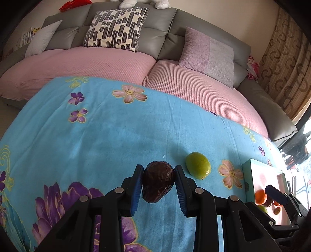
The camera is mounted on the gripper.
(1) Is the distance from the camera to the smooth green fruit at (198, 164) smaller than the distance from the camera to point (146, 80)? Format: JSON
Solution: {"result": true}
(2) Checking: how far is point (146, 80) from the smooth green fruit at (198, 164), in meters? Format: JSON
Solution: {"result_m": 0.38}
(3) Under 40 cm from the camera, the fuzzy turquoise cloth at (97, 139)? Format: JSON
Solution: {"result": true}
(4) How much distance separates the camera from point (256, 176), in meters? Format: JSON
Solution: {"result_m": 0.23}
